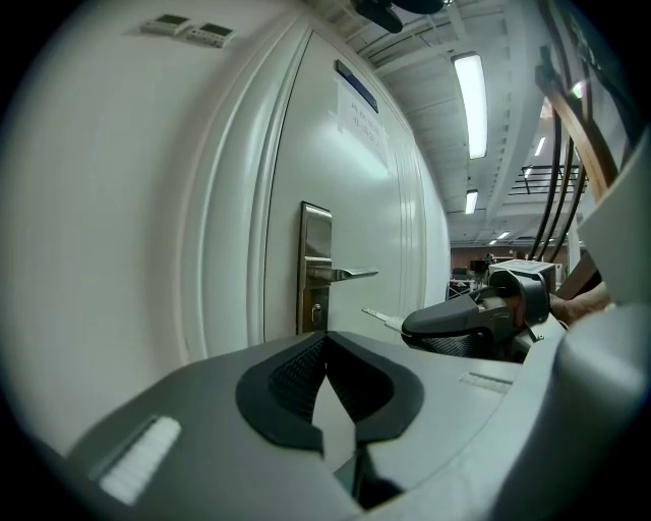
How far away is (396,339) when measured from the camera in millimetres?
594

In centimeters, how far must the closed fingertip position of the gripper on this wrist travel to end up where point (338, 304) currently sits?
22.5

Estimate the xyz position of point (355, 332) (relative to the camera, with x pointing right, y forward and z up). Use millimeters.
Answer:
(80, 374, -199)

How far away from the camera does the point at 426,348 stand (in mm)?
127

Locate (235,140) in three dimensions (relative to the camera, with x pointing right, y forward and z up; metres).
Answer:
(-0.122, 0.164, 0.158)

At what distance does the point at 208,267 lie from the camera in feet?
0.500

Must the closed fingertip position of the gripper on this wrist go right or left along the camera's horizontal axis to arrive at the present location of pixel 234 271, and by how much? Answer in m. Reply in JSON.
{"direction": "left", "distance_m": 0.122}

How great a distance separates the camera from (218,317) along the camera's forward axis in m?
0.159

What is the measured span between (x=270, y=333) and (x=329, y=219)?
0.231 m

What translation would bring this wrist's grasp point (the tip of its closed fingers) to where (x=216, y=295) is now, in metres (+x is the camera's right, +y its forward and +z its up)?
(-0.138, 0.049, 0.006)

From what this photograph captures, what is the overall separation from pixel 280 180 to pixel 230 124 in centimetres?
11.4

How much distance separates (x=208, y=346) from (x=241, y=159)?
0.246 m

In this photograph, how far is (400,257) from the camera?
59.2cm

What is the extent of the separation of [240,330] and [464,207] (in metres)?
4.498

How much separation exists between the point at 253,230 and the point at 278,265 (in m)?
0.065

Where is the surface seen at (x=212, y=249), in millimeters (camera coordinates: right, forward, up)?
(-131, 156, 7)

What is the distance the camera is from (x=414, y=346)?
0.133 metres

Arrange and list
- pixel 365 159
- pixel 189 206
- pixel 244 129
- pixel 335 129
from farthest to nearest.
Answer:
pixel 365 159 > pixel 335 129 > pixel 244 129 > pixel 189 206

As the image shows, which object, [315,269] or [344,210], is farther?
[344,210]

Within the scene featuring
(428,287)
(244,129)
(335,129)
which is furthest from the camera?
(428,287)

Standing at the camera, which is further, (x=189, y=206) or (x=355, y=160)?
(x=355, y=160)

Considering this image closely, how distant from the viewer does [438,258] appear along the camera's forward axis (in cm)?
161.7

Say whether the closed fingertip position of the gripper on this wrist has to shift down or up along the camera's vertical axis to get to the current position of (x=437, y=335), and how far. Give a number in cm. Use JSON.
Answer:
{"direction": "down", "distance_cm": 2.3}

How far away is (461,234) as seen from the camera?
3.234m

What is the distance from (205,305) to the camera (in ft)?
0.487

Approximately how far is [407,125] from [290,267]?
134.0cm

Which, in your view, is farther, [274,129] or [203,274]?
[274,129]
